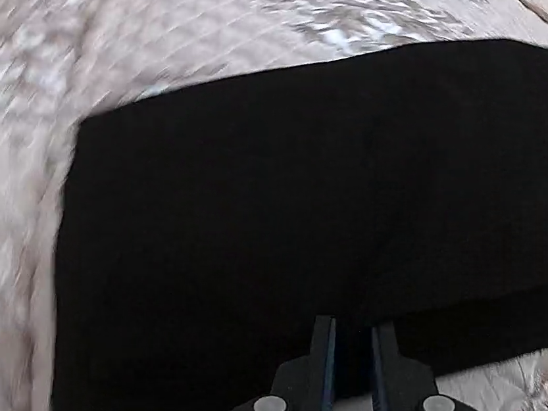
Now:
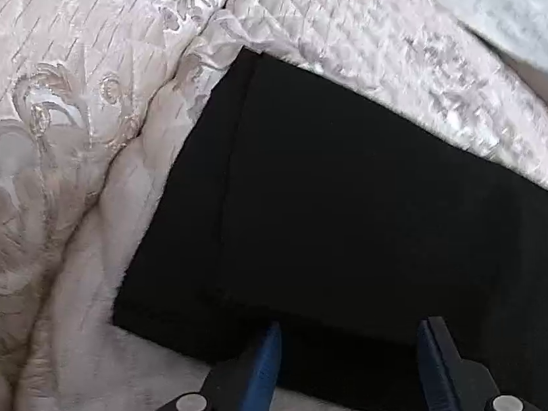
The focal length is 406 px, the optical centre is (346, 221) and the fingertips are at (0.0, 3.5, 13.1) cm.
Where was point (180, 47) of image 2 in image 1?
[41, 154]
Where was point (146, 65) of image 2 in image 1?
[16, 192]
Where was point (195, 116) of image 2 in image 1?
[59, 214]
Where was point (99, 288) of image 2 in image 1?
[47, 406]
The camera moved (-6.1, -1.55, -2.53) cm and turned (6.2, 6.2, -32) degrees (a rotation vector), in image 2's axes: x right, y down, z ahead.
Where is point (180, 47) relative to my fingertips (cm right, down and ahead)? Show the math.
Same point in image 1: (41, 154)
Lens distortion: too large to triangulate
Estimated depth ~ 19.8 cm
Right of the camera ~ -9.2 cm
Down from the camera ~ -9.7 cm
From the fingertips = (right, down, depth) - fingertips = (-9.2, -9.7, 19.8) - (0.0, 3.5, 13.1) = (-9.2, -13.2, 6.7) cm
Is that point where the fingertips would close? no
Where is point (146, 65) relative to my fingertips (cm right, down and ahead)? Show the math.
Same point in image 1: (16, 192)
Lens distortion: too large to triangulate
Estimated depth ~ 17.1 cm
Right of the camera ~ -9.8 cm
Down from the camera ~ -7.6 cm
From the fingertips = (right, down, depth) - fingertips = (-9.8, -7.6, 17.1) - (0.0, 3.5, 13.1) = (-9.8, -11.1, 4.0) cm
Is that point where the fingertips would close? no
